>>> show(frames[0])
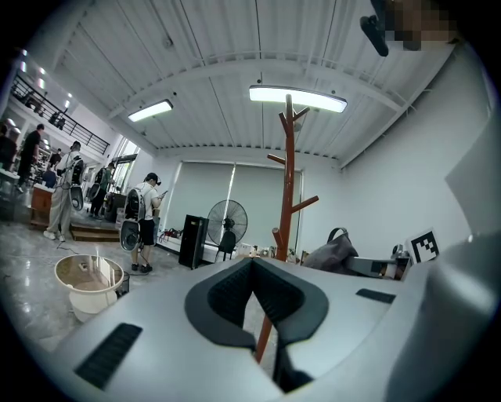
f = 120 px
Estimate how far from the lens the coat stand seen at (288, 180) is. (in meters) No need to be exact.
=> 0.4
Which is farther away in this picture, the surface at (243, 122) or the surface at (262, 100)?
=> surface at (243, 122)
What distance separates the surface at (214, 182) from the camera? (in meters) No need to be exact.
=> 2.9
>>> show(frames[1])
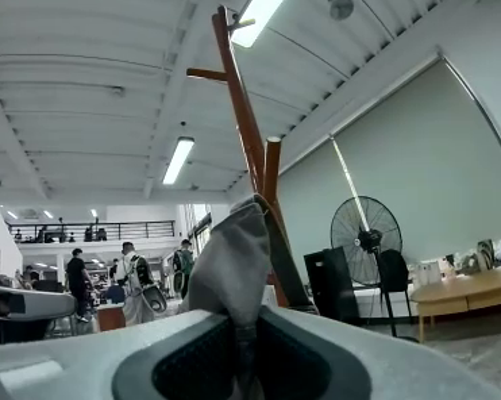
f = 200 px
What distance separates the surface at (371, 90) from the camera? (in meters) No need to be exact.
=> 2.0
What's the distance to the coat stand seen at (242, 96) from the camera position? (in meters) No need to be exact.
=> 0.3
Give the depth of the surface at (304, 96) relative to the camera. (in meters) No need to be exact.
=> 2.4
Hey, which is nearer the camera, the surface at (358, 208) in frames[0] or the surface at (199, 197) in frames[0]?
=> surface at (358, 208) in frames[0]
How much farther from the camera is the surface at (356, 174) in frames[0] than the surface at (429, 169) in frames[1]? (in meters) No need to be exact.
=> 0.3
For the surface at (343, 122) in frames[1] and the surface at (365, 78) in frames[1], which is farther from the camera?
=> surface at (343, 122) in frames[1]
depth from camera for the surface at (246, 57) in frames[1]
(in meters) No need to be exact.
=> 1.7
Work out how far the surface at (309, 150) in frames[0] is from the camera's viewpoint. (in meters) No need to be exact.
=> 2.5
